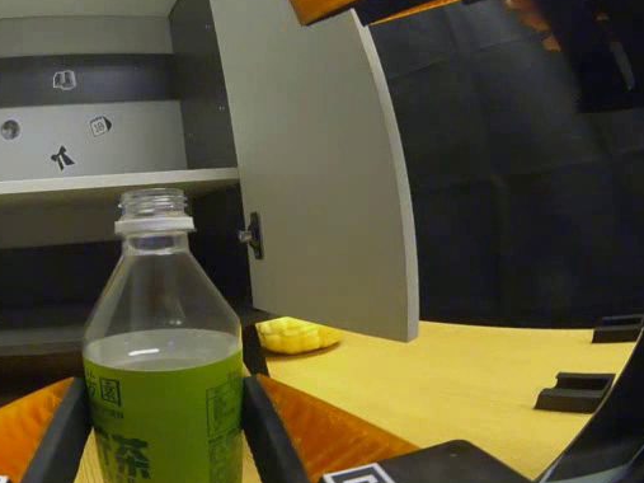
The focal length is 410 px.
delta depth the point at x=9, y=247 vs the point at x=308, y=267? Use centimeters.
That's about 13.2cm.

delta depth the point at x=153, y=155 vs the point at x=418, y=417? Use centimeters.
That's about 26.3cm.

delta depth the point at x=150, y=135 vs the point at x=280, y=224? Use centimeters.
That's about 25.0cm.

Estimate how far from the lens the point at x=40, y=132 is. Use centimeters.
About 55.4cm from the camera.

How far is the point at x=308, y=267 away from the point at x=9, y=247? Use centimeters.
The distance is about 51.6cm.

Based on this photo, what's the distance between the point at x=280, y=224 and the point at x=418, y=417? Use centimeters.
About 30.0cm, straight-line.

